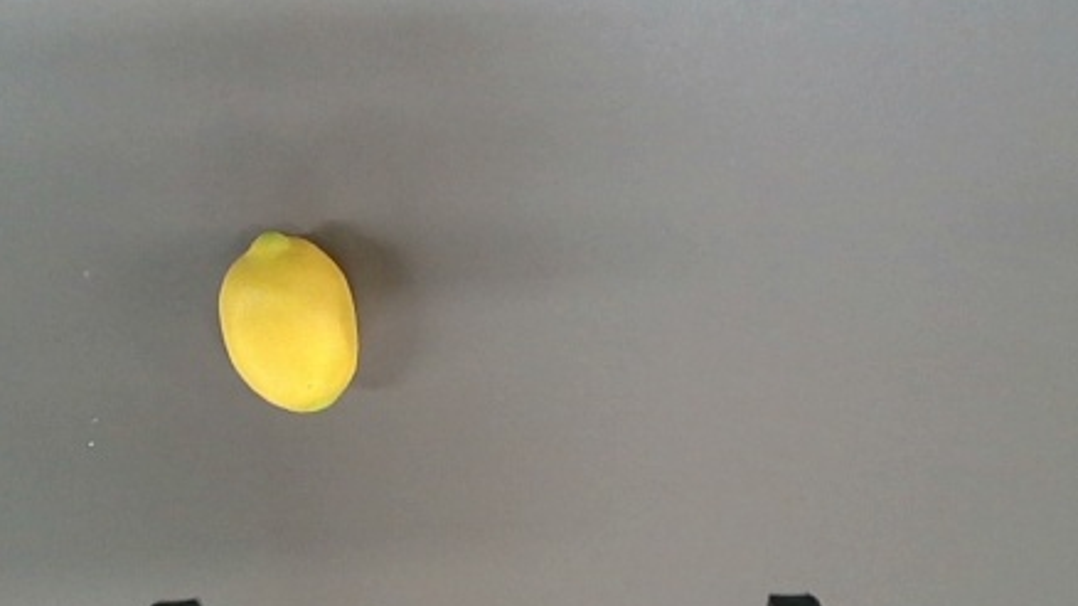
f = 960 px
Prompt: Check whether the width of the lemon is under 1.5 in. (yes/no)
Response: No

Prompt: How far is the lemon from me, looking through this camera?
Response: 17.5 in

